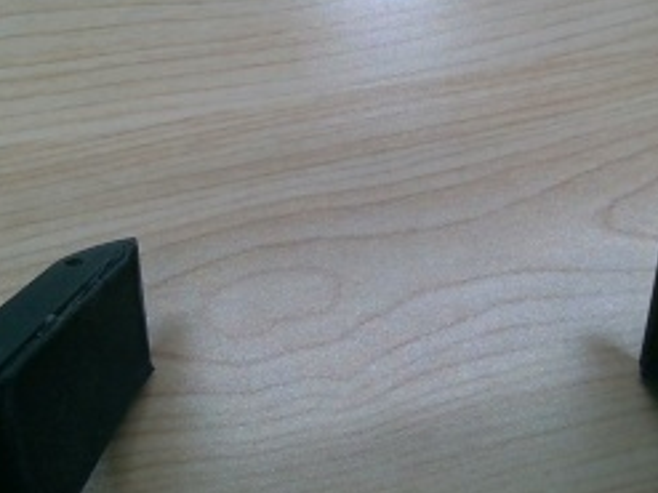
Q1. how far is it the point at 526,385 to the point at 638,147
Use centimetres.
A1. about 6.0 centimetres

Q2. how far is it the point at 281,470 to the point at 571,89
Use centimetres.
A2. about 10.2 centimetres

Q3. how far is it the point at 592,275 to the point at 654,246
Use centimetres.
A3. about 1.5 centimetres

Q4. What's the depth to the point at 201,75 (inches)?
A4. about 5.3 inches

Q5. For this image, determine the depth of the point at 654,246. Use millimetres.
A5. about 110 millimetres

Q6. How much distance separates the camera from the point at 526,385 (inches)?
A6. about 3.8 inches

